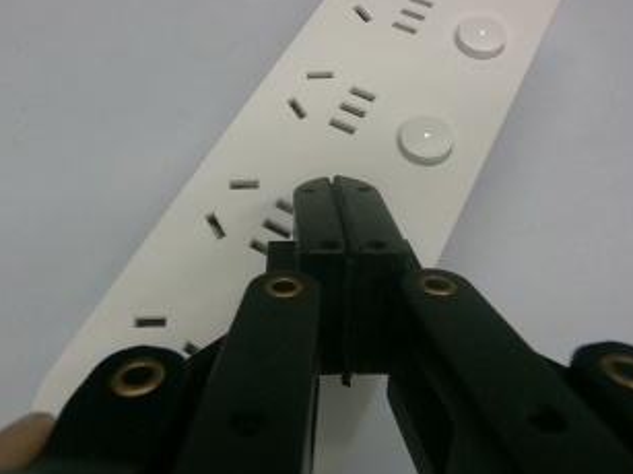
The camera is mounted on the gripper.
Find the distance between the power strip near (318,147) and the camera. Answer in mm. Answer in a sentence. Seen from the camera, the power strip near (318,147) lies at a depth of 124 mm.
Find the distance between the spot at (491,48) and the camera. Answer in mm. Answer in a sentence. Seen from the camera, the spot at (491,48) lies at a depth of 136 mm.
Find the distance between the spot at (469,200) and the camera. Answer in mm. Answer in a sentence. Seen from the camera, the spot at (469,200) lies at a depth of 152 mm.
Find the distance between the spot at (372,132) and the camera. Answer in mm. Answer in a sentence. Seen from the camera, the spot at (372,132) lies at a depth of 126 mm.
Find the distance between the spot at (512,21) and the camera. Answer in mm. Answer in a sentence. Seen from the camera, the spot at (512,21) lies at a depth of 142 mm.
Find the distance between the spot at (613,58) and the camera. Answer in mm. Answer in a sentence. Seen from the camera, the spot at (613,58) lies at a depth of 177 mm.
